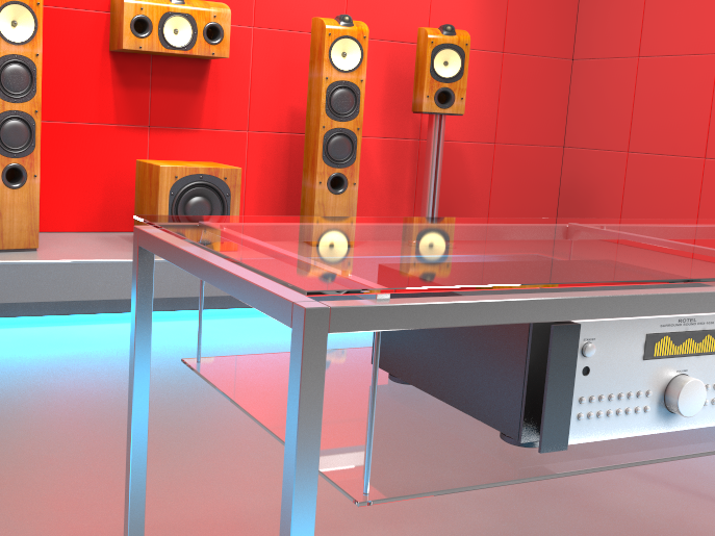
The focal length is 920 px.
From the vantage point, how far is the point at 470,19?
16.5 feet

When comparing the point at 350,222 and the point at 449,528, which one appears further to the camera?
the point at 449,528

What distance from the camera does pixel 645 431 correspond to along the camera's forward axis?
111 centimetres

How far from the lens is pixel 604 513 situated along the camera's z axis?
2126 mm

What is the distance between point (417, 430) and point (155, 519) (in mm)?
975

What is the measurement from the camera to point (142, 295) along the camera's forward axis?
128cm

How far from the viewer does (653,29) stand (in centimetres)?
489

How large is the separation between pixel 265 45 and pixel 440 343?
3.54 metres

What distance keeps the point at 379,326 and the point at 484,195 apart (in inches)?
177

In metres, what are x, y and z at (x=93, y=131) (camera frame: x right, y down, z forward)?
(-1.20, -0.62, 4.13)

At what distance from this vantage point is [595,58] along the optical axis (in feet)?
17.2

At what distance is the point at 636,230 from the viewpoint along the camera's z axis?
153 centimetres

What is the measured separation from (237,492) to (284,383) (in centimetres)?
89

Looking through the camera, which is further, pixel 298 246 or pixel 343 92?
pixel 343 92

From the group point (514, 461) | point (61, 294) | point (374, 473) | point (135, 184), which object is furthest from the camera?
point (135, 184)

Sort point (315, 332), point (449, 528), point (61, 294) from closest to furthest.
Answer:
point (315, 332), point (449, 528), point (61, 294)

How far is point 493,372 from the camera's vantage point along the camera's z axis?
1086 mm

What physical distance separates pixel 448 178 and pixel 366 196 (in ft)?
1.70

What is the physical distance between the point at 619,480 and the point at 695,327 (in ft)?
4.34

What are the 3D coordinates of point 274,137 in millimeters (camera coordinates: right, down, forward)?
(-415, -648, 4573)

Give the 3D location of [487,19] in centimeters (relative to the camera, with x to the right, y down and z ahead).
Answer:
(70, -135, 507)

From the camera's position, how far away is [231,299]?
3964mm

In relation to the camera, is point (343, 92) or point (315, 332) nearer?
point (315, 332)
